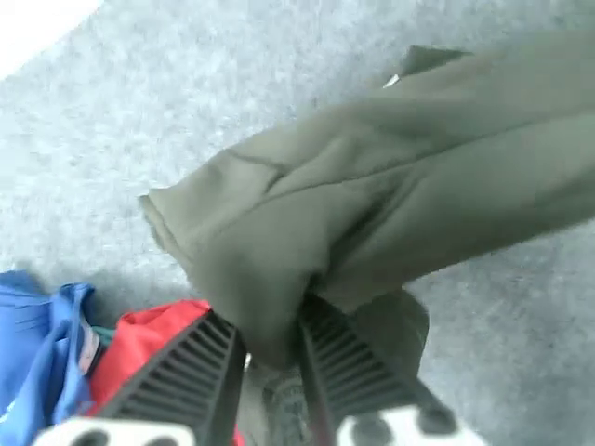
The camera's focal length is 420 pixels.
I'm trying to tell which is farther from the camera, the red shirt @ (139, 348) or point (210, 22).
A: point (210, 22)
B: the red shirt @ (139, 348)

A

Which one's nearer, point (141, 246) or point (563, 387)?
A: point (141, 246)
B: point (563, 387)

B

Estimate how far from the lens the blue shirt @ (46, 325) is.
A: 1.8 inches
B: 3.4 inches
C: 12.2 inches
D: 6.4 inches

C

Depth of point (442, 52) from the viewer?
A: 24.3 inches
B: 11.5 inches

B

